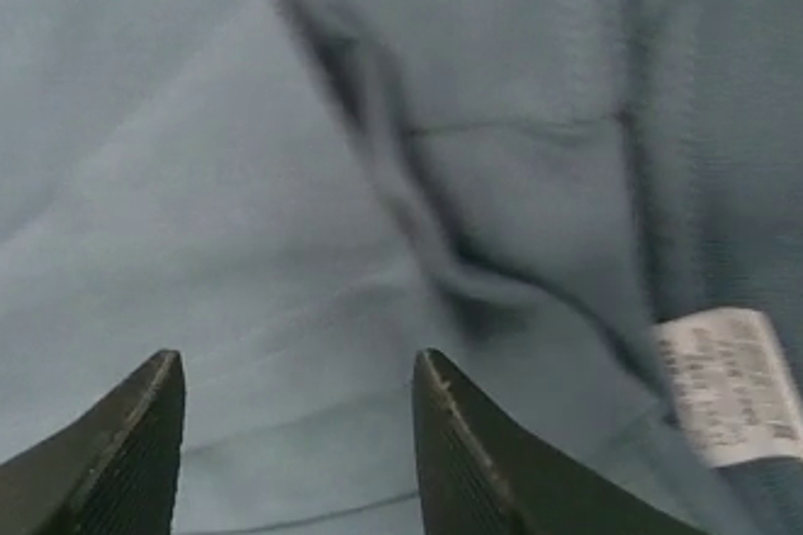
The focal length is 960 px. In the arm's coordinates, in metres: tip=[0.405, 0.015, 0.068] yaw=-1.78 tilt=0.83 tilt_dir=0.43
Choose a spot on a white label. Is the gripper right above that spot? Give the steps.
White label: at (738, 404)
Going straight down, the gripper lands at: (411, 306)
Offset right in the picture ≈ 0.058 m
Offset up in the picture ≈ -0.009 m
Picture right, in the arm's axes = (cos(yaw), sin(yaw)) = (cos(-1.78), sin(-1.78)) = (-0.208, -0.978)
Picture up, in the arm's axes = (-sin(yaw), cos(yaw)) = (0.978, -0.208)
Move = offset right · picture right + offset up · picture up = 0.058 · (-0.208, -0.978) + (-0.009) · (0.978, -0.208) = (-0.021, -0.055) m
Goal = tip + move = (0.405, 0.015) + (-0.021, -0.055) = (0.384, -0.040) m
Length of the move = √((-0.021)² + (-0.055)²) = 0.059 m
Lined up (within 0.02 m)? 0.059 ≥ 0.02, so no
